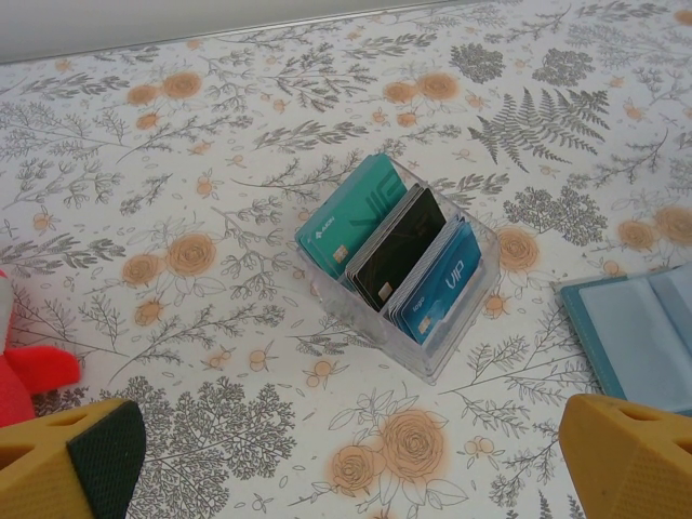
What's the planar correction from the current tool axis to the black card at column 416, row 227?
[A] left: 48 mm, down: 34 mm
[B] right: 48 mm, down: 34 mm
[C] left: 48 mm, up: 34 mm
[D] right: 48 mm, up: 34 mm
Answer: B
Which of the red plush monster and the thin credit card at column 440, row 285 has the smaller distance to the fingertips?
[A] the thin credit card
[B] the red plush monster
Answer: A
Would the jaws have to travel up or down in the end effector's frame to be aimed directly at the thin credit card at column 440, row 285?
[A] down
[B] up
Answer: A
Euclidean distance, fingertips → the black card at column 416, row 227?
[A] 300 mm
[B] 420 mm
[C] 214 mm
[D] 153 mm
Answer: C
